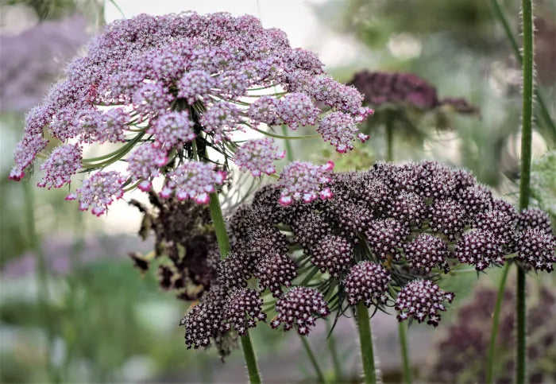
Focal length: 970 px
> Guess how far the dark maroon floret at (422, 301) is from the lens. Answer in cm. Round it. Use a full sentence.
The dark maroon floret at (422, 301) appears at a camera distance of 27 cm.
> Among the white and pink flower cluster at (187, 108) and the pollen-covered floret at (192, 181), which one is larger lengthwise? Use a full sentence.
Between the white and pink flower cluster at (187, 108) and the pollen-covered floret at (192, 181), the physically larger object is the white and pink flower cluster.
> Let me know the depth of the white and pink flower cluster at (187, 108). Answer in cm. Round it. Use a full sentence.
Relative to the camera, the white and pink flower cluster at (187, 108) sits at a depth of 28 cm.
